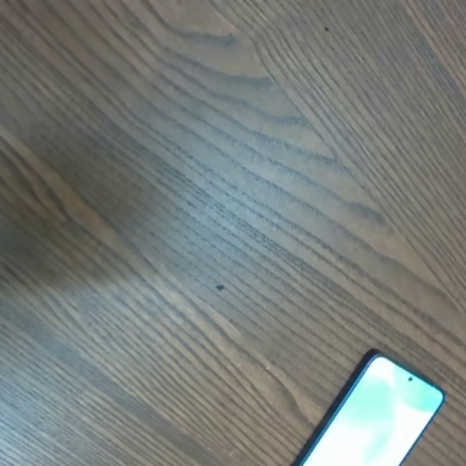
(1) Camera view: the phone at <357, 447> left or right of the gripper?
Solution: right
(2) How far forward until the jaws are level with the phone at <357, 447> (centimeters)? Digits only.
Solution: 17.4
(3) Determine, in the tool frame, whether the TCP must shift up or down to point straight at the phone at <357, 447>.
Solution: down
